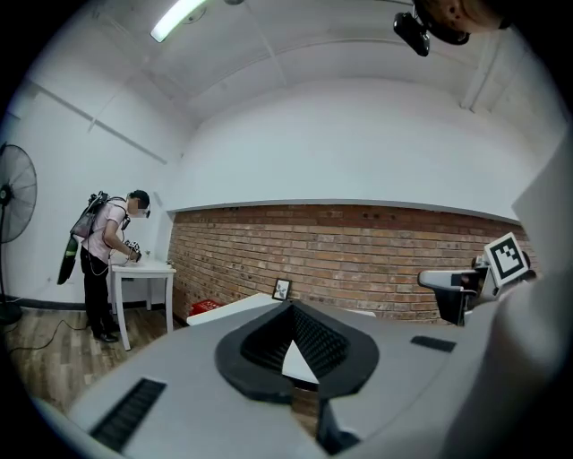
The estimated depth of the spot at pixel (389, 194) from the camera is sixty-eight centimetres.
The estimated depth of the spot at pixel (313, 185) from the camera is eighty-five centimetres.
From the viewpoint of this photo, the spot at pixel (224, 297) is one hundred seven centimetres away.
